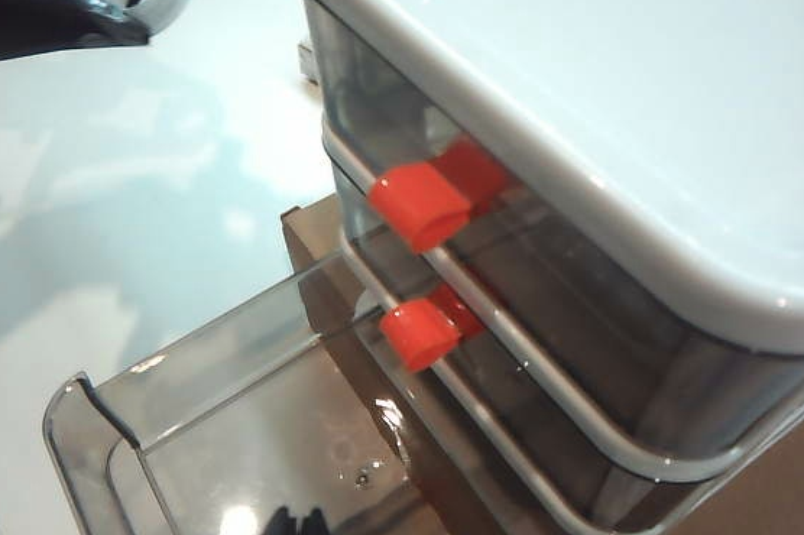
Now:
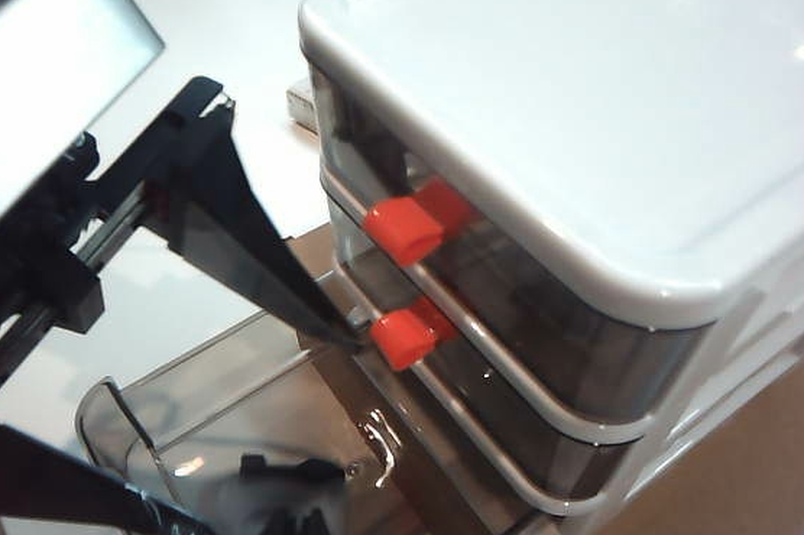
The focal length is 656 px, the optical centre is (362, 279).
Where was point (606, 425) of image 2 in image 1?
[672, 460]
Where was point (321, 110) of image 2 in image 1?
[322, 54]
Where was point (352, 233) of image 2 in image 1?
[362, 206]
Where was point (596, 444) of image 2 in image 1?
[657, 480]
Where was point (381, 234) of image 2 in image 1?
[390, 210]
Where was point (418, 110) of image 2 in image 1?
[441, 47]
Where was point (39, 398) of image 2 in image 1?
[33, 378]
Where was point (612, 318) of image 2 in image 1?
[707, 334]
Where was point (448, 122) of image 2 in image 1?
[481, 62]
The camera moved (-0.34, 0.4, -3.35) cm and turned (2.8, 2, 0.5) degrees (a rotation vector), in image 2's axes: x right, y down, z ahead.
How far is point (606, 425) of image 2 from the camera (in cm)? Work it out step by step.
Match in image 1: (672, 460)
Lens distortion: small
Corrected for the turn = (672, 460) rotated by (-2.8, -2, -0.5) degrees = (650, 489)
Parallax in y = 489 - 425 = 64 px
Pixels from centre = 489 - 279 = 210 px
Depth = (focal length · move down - pixels from centre · move ahead) / parallax = (656 · 0.4 - 210 · (-3.35)) / 64 = (262.4 - (-703.5)) / 64 = 965.9 / 64 = 15.1 cm
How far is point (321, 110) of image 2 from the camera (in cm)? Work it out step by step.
Match in image 1: (322, 54)
Lens distortion: small
Corrected for the turn = (322, 54) rotated by (-2.8, -2, -0.5) degrees = (298, 89)
Parallax in x = 298 - 321 = -23 px
Pixels from centre = 298 - 362 = -64 px
Depth = (focal length · move right - pixels from centre · move ahead) / parallax = (656 · (-0.34) - (-64) · (-3.35)) / (-23) = (-223.04 - 214.4) / (-23) = -437.44 / (-23) = 19.0 cm
